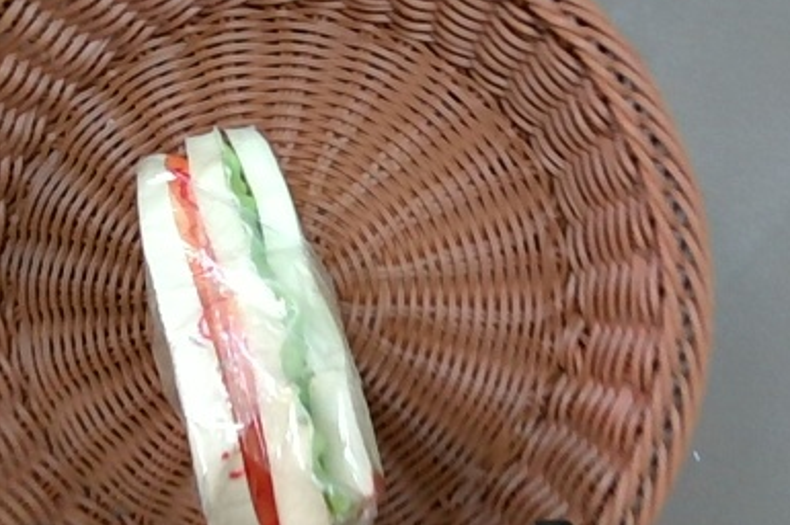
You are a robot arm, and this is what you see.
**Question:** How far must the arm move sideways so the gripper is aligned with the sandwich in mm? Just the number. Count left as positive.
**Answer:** 14

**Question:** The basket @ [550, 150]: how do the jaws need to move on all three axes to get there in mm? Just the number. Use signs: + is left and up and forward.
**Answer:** (-87, 64, 143)

